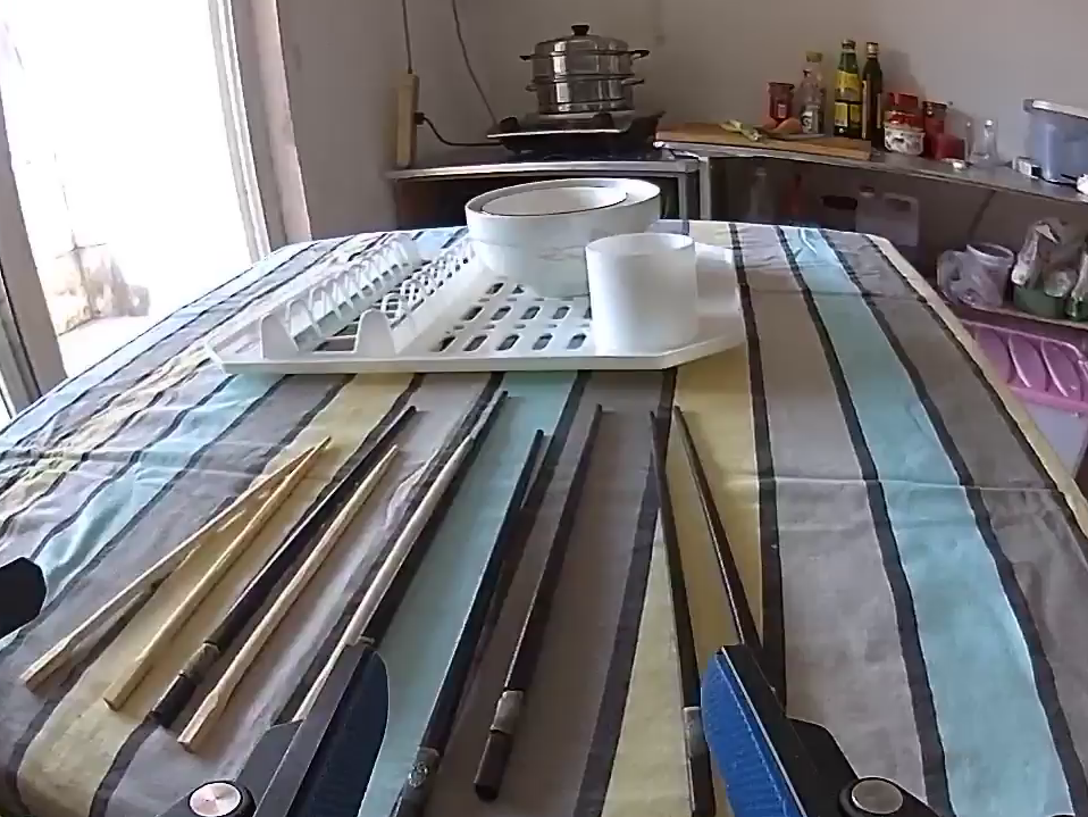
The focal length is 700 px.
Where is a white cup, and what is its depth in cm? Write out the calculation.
Position in the image: (642, 275)
Endpoints: (589, 297), (697, 289)
Size in the image = sqrt((697 - 589)^2 + (297 - 289)^2) = 108 px
Actual size ≈ 6.5 cm
Depth = focal length * actual size / size in the image = 700 * 6.5 / 108 = 42.1 cm
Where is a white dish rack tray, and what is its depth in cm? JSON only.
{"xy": [319, 326], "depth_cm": 50.6}
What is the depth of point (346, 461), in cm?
35.5
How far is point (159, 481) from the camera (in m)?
0.35
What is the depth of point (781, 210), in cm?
152.1
